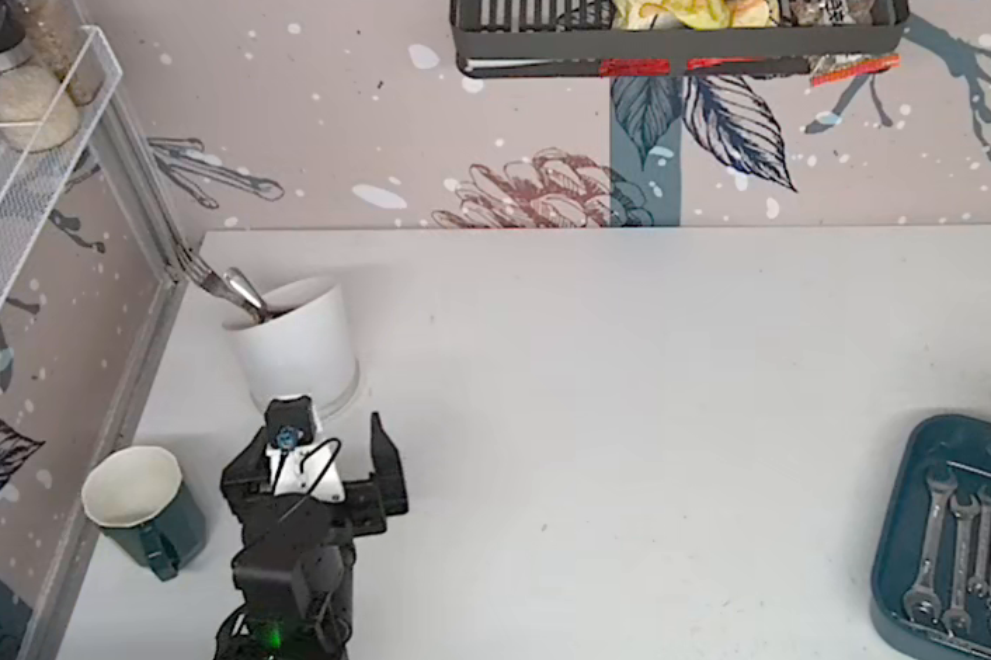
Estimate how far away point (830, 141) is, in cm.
120.0
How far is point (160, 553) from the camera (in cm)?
88.2
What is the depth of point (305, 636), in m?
0.686
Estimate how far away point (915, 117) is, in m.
1.181
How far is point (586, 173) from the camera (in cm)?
122.5
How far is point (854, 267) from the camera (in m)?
1.213
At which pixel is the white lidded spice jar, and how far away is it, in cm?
(32, 107), 84.3 cm
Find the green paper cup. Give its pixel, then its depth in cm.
(136, 493), 93.4 cm
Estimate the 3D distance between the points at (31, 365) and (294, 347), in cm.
27.0
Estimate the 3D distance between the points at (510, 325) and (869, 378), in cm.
40.3
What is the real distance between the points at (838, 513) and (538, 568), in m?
0.297
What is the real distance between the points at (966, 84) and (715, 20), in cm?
41.6
